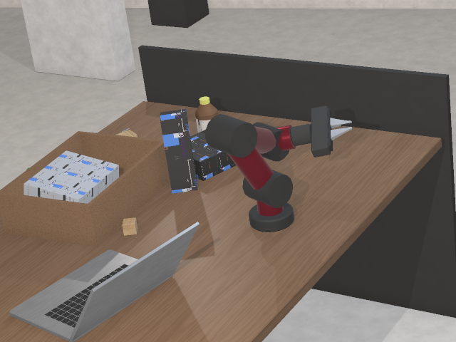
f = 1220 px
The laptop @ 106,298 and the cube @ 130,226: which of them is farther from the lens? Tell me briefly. The cube is further away.
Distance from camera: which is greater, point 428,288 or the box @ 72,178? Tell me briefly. Point 428,288, it's more distant.
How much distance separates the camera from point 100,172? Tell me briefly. Point 100,172 sits about 10.9 ft away.
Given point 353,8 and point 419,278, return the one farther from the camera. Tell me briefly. Point 353,8.
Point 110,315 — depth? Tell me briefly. 9.3 ft or so.
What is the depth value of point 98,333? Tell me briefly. Depth: 9.2 ft.
